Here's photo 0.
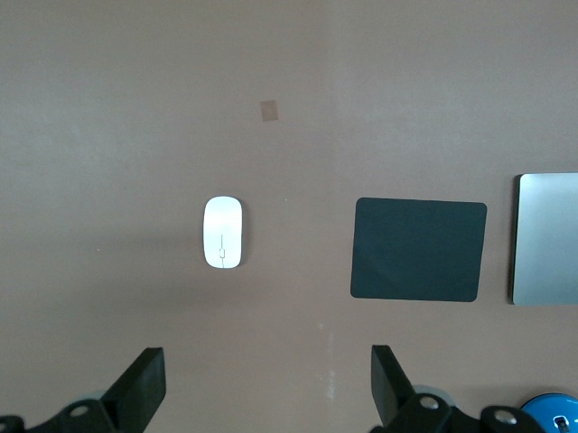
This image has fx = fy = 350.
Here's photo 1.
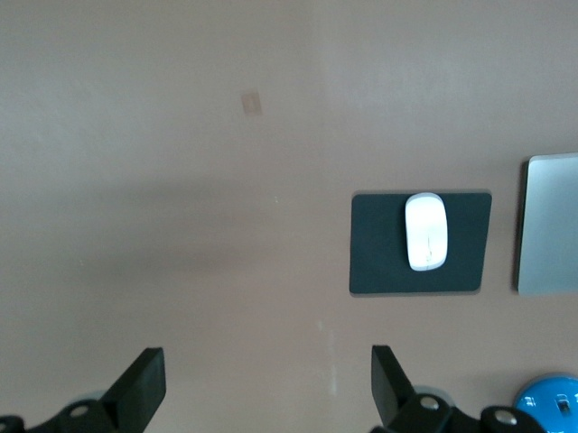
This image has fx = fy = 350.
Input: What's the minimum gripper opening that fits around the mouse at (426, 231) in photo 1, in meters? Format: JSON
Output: {"value_m": 0.060}
